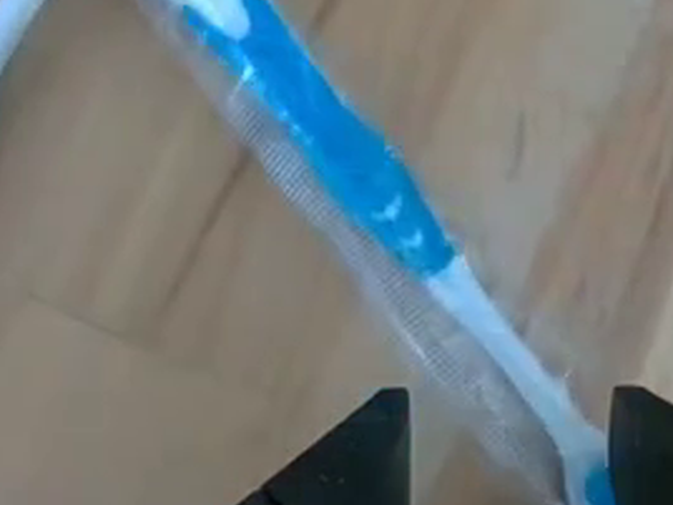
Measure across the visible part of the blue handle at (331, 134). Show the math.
Real size ≈ 4.9 cm
Opposite edges: (248, 34), (442, 267)
Size in pixels = √((442 - 248)² + (267 - 34)²) = 303 px
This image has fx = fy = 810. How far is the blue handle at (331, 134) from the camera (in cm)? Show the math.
Distance = focal length · real size / size in pixels = 810 · 4.9 / 303 = 13.1 cm
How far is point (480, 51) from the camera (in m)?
0.137
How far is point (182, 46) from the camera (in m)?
0.134
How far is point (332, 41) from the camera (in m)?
0.136
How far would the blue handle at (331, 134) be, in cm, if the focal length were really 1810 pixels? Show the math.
Distance = focal length · real size / size in pixels = 1810 · 4.9 / 303 = 29.3 cm
